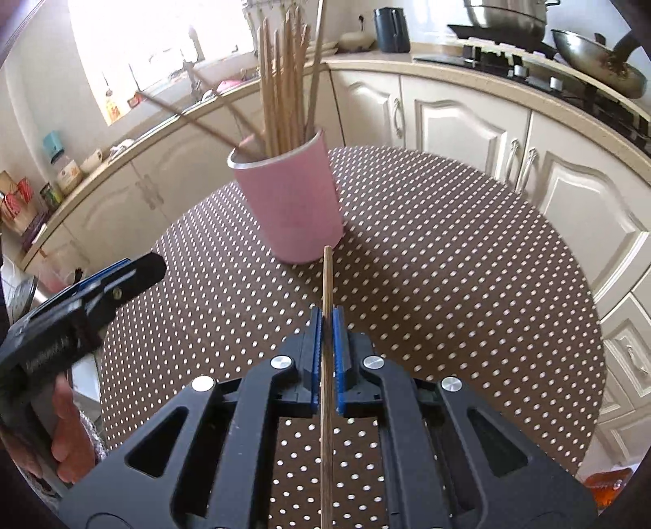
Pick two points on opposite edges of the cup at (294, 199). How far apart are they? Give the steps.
Physical size ≈ 7.8 cm
Edge pixels: (250, 210), (336, 190)
Size in the image = √((336 - 250)² + (210 - 190)²) = 88 px
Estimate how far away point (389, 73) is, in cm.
62.5
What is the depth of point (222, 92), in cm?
79.8
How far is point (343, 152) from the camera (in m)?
0.38
